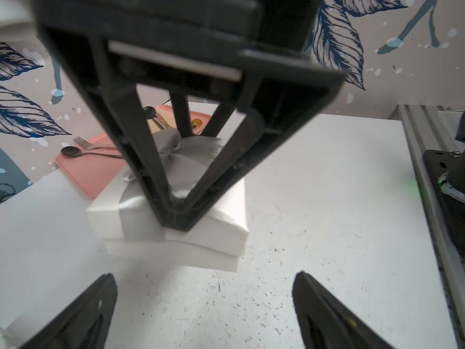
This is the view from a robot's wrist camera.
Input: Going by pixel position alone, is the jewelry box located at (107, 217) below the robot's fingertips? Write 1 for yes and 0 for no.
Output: 0.
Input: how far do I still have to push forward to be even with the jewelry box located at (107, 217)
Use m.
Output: 0.01 metres more.
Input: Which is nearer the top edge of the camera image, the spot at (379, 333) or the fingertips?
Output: The fingertips are closer to the top edge than the spot at (379, 333).
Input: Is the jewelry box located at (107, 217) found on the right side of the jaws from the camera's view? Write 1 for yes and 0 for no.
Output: 0
